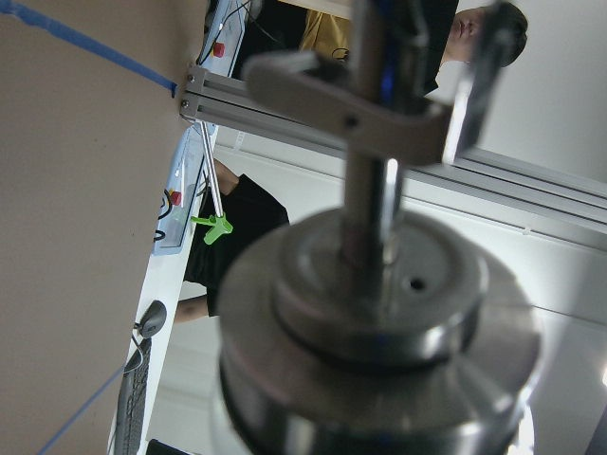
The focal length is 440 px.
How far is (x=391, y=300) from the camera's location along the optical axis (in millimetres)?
118

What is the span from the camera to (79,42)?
32.1cm

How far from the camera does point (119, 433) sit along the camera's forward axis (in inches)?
41.85

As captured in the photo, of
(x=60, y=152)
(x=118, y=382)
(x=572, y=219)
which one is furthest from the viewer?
(x=118, y=382)

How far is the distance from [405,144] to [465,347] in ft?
0.188

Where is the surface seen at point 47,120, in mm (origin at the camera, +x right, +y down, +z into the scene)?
(-182, -75, 310)

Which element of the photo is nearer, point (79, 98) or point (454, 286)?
point (454, 286)

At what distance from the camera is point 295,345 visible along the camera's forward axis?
0.399 feet

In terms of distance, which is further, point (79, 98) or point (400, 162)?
point (79, 98)

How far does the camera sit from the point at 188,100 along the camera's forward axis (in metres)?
0.559

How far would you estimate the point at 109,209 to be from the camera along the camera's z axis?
1.485ft

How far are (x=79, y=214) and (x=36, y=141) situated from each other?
0.102 metres

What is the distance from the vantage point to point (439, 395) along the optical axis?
10.9cm

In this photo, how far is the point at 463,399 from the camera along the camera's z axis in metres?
0.108

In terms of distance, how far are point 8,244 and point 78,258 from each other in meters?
0.110

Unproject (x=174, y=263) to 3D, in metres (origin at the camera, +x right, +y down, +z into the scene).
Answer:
(-0.351, 0.099, 1.178)

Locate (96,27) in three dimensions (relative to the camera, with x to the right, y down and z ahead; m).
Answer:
(-0.161, -0.154, 0.337)

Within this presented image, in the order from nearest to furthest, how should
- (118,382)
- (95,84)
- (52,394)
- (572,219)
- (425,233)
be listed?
1. (425,233)
2. (95,84)
3. (52,394)
4. (572,219)
5. (118,382)

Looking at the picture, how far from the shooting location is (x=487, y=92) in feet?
0.360

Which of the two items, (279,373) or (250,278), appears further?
(250,278)

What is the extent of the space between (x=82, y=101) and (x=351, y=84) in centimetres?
30.8

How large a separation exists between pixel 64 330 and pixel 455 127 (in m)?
0.435

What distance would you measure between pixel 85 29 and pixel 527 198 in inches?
20.57
